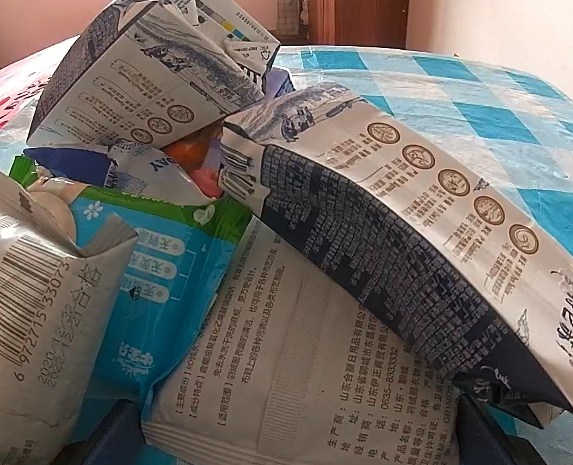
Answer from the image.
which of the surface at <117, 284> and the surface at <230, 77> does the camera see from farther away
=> The surface at <230, 77>
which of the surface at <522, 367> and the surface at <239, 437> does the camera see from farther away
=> The surface at <239, 437>
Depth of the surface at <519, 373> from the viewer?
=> 7.2 cm
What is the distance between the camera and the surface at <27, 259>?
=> 8.1 cm
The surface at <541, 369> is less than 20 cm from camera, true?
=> Yes
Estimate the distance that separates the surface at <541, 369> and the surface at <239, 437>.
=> 8.2 cm
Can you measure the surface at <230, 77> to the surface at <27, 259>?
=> 8.8 cm
